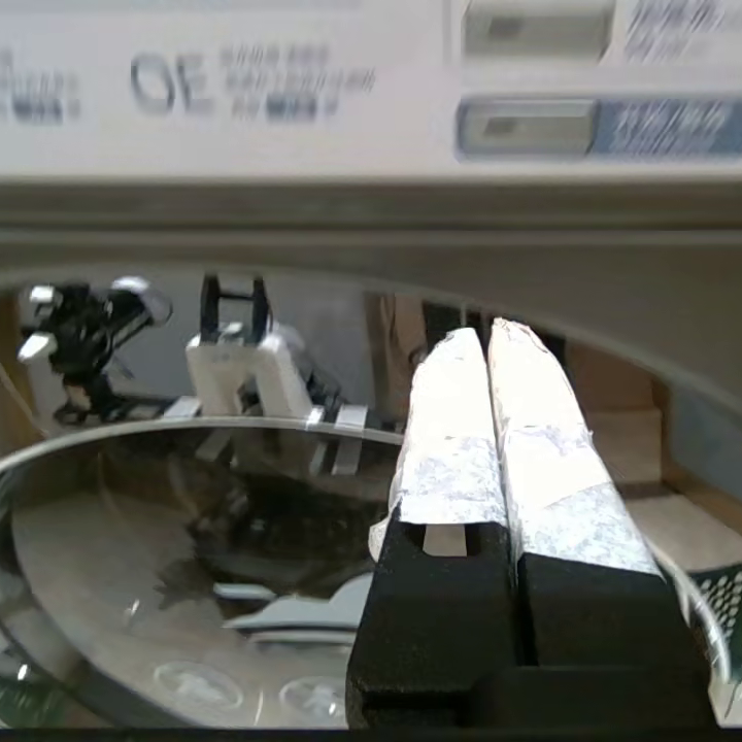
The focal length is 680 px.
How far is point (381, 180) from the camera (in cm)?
16.3
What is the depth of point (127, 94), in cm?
15.2
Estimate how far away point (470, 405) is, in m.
0.106
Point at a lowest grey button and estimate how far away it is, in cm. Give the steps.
Location: (507, 127)
Opposite edges: (460, 127), (595, 127)
Span in the image = 595 − 460 = 135 px
Real span ≈ 3.1 cm
Distance from the camera = focal length × real span / span in the image = 680 × 3.1 / 135 = 15.6 cm
